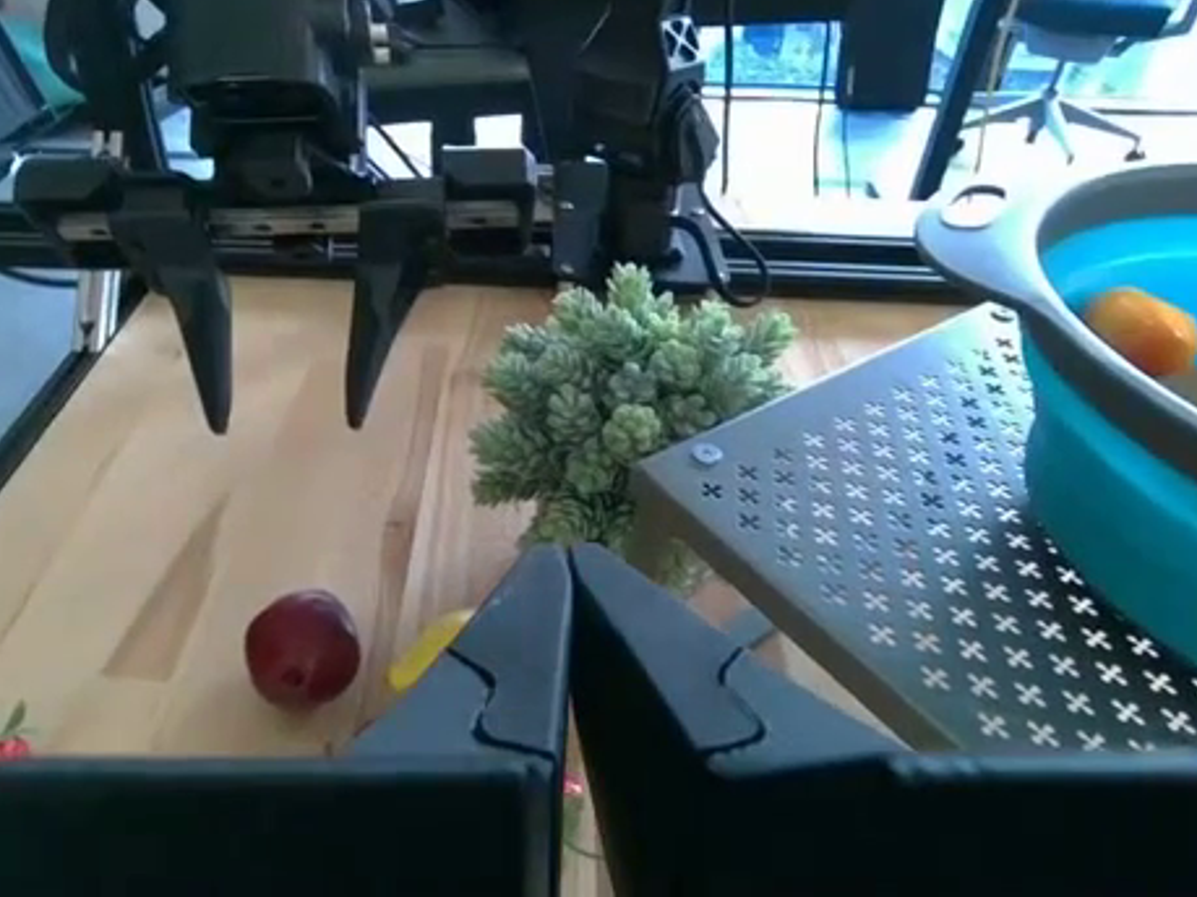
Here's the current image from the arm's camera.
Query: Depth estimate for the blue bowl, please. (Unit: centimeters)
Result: 17.9 centimetres.
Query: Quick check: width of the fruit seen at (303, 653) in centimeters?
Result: 4.4 centimetres.
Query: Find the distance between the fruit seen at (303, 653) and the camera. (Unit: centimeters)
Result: 32.9 centimetres.
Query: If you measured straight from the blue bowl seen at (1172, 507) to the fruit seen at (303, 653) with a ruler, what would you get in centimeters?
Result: 27.5 centimetres.
